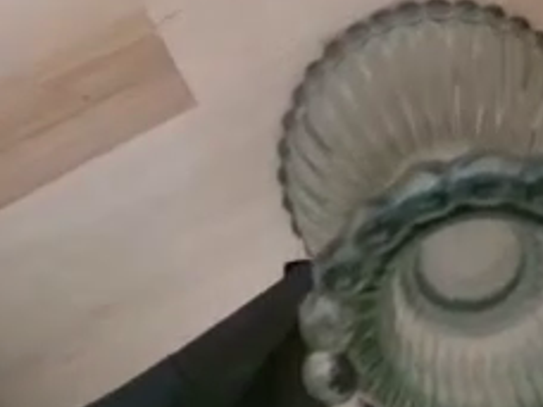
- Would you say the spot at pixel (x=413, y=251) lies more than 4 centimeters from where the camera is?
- Yes.
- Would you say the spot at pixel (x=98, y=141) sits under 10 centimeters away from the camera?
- No.
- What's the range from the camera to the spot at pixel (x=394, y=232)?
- Roughly 7.9 centimeters.
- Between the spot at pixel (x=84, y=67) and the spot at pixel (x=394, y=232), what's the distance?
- Roughly 10.8 centimeters.
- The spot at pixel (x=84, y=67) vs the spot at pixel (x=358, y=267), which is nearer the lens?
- The spot at pixel (x=358, y=267).
